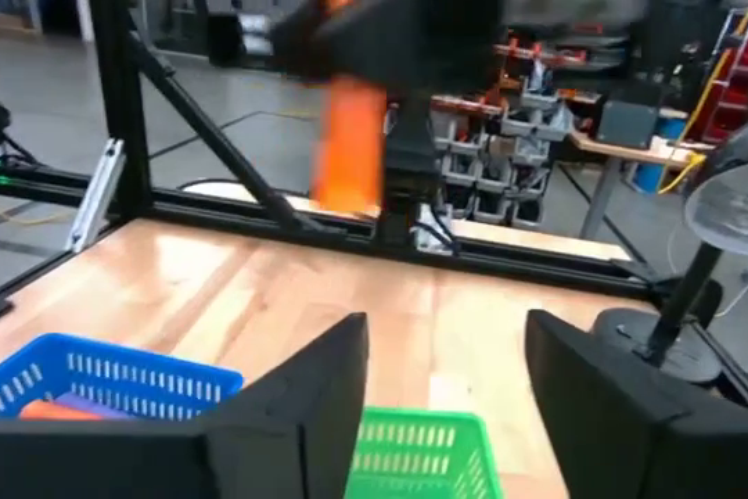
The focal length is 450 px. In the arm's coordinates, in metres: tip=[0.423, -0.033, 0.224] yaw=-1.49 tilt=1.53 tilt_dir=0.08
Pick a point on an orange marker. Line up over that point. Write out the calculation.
Orange marker: pixel (42, 406)
Going straight down, the gripper lands: below the image
Offset right in the image: about -0.237 m
Offset up in the image: about 0.149 m
Image right, in the arm's axes = (cos(yaw), sin(yaw)) = (cos(-1.49), sin(-1.49)) = (0.081, -0.997)
Image up, in the arm's axes = (-sin(yaw), cos(yaw)) = (0.997, 0.081)
Move = offset right * image right + offset up * image up = -0.237 * (0.081, -0.997) + 0.149 * (0.997, 0.081) = (0.129, 0.248) m
New position = tip + move = (0.423, -0.033) + (0.129, 0.248) = (0.552, 0.215) m
Length of the move = sqrt(0.129^2 + 0.248^2) = 0.280 m
Lined up before moving (within 0.02 m)? 0.280 >= 0.02, so no
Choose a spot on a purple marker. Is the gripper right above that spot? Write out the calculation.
Purple marker: pixel (69, 401)
Going straight down, the gripper lands: below the image
Offset right in the image: about -0.228 m
Offset up in the image: about 0.162 m
Image right, in the arm's axes = (cos(yaw), sin(yaw)) = (cos(-1.49), sin(-1.49)) = (0.081, -0.997)
Image up, in the arm's axes = (-sin(yaw), cos(yaw)) = (0.997, 0.081)
Move = offset right * image right + offset up * image up = -0.228 * (0.081, -0.997) + 0.162 * (0.997, 0.081) = (0.143, 0.240) m
New position = tip + move = (0.423, -0.033) + (0.143, 0.240) = (0.566, 0.207) m
Length of the move = sqrt(0.143^2 + 0.240^2) = 0.279 m
Lined up (within 0.02 m)? 0.279 >= 0.02, so no
